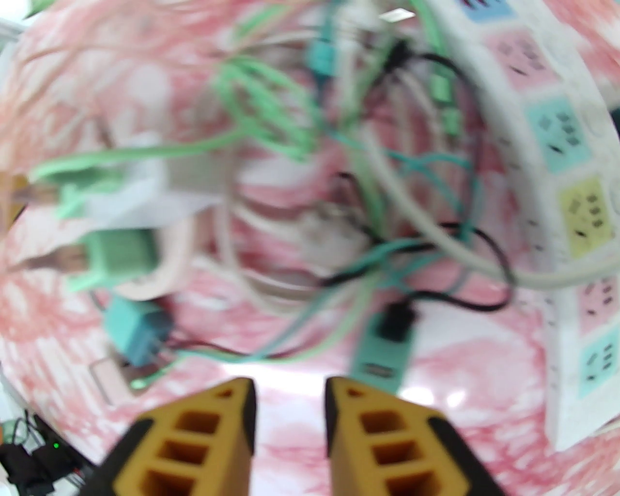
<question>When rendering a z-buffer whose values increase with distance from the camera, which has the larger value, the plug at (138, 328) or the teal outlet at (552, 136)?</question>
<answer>the plug</answer>
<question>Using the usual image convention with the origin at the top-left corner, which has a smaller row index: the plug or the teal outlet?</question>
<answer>the teal outlet</answer>
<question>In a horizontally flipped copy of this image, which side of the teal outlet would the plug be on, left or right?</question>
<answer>right</answer>
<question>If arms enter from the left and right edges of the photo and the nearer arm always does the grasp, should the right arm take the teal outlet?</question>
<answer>yes</answer>
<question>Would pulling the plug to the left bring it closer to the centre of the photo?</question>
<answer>no</answer>
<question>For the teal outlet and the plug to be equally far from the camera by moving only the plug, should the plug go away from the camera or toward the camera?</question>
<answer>toward the camera</answer>
